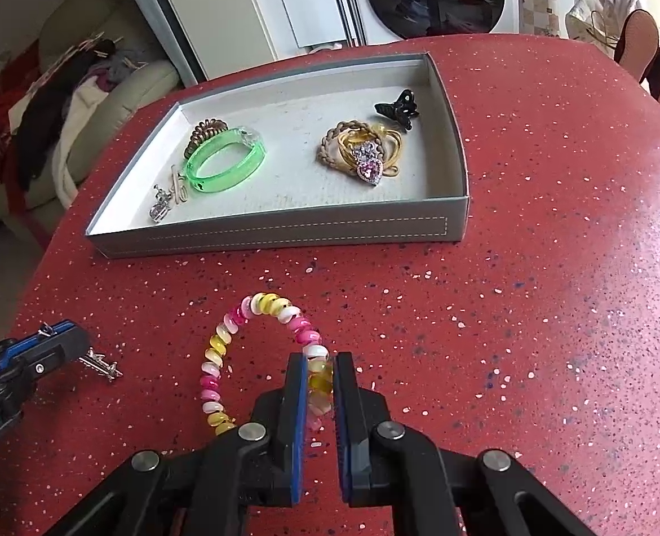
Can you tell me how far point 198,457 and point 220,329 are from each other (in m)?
0.086

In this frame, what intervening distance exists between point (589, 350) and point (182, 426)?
0.225 meters

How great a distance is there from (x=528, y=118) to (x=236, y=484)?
1.069 feet

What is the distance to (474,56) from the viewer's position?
13.23 inches

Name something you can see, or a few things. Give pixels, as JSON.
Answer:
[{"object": "pink-and-yellow coil bracelet", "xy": [213, 372]}]

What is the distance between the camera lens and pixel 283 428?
0.079 metres

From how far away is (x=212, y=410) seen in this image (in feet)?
0.440

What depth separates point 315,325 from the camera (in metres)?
0.187

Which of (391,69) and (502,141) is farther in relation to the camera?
(391,69)

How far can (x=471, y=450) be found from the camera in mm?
132

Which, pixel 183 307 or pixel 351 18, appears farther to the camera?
pixel 351 18

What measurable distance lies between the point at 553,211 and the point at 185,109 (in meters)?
0.390

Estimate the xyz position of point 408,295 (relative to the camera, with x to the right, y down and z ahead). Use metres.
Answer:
(0.042, 0.014, 0.184)

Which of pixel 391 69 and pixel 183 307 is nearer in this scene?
pixel 183 307

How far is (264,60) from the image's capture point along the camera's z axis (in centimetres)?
94.7

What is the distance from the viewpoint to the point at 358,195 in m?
0.232

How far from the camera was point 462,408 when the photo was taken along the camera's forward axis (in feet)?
0.471

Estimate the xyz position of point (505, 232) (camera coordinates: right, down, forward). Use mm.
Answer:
(108, -22, 192)
